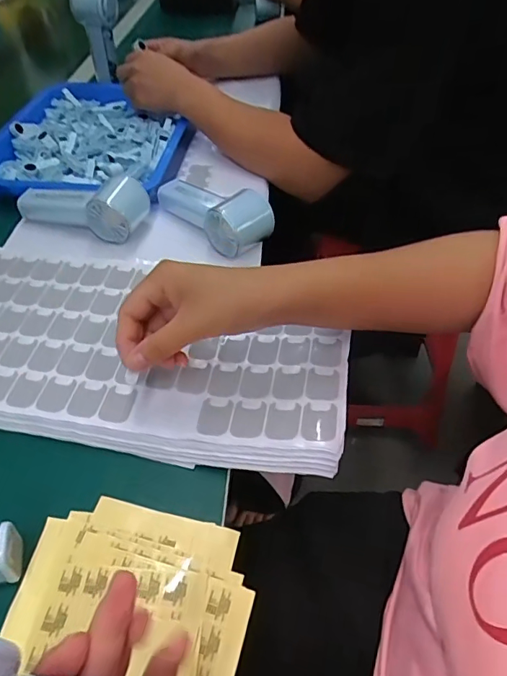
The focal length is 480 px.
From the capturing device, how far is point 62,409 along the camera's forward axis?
1.224ft

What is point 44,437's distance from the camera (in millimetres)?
375

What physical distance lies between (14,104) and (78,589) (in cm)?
179.4

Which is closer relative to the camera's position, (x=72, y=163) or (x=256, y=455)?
(x=256, y=455)

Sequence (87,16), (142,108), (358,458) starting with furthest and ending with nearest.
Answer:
(358,458)
(87,16)
(142,108)

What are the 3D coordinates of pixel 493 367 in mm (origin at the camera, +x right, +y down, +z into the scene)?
(186, 23, 380)

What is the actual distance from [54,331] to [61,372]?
53 millimetres

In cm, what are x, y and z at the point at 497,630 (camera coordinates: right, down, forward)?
(10.0, 12.0, 19.7)

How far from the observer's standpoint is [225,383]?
38.9 cm

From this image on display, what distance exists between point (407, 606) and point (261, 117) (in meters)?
0.588

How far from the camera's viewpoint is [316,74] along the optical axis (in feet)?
3.205

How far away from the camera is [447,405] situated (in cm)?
101.9

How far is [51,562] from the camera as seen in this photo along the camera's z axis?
1.011 ft

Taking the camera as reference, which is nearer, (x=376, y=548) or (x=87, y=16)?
(x=376, y=548)

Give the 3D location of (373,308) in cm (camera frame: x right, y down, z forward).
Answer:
(9.0, -2.2, 36.9)

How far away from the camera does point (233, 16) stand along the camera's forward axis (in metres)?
1.299

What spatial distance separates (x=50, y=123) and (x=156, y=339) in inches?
22.30

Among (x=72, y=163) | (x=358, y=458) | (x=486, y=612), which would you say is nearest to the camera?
(x=486, y=612)

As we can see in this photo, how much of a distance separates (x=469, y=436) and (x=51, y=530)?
0.928m

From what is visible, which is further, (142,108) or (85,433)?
(142,108)

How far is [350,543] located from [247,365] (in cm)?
18.3

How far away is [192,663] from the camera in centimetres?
26.9

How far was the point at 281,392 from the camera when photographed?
1.228ft
